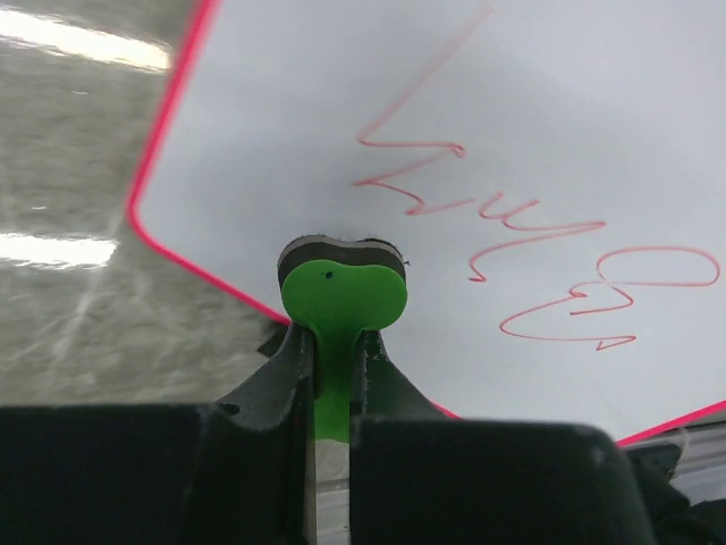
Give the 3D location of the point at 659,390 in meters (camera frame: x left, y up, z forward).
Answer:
(-0.174, -0.067, 0.257)

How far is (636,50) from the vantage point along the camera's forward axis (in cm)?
15.2

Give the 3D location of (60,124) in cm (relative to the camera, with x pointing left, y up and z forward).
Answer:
(15.4, 7.7, 22.4)

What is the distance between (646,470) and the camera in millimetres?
522

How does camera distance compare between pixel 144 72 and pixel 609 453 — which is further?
pixel 144 72

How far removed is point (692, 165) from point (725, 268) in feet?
0.20

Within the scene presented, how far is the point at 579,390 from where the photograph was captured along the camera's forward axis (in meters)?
0.27

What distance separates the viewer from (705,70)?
0.16 m

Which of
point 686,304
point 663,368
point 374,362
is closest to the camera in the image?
point 374,362

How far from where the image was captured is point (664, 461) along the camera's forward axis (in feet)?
1.80

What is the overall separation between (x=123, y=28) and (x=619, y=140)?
0.24 metres

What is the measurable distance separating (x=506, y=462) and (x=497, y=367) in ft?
0.81

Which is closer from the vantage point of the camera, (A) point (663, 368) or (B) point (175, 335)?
(A) point (663, 368)

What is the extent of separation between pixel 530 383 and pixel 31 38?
0.32m

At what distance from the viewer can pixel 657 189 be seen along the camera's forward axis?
0.623ft

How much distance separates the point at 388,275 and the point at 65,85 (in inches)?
8.15

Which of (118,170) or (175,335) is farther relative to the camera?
(175,335)

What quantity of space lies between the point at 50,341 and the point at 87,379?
3.2 cm

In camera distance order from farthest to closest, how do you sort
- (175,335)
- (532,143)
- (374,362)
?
1. (175,335)
2. (532,143)
3. (374,362)

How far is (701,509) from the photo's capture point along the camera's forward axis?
1.416ft

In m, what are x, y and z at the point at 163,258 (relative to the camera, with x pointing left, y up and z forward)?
(0.118, 0.010, 0.264)

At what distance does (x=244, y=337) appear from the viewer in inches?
11.79

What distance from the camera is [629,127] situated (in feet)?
0.57
